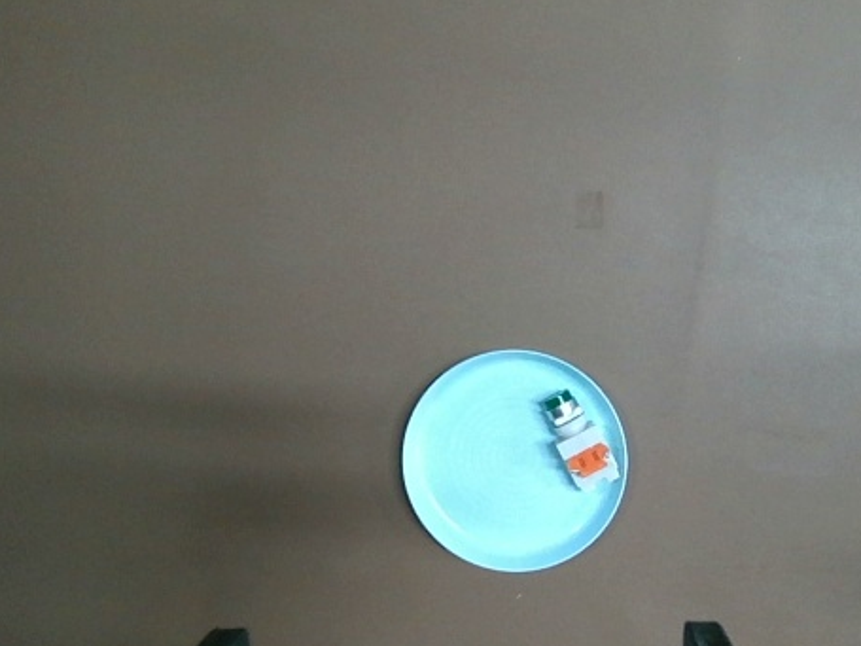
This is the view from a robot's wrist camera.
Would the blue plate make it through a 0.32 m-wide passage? yes
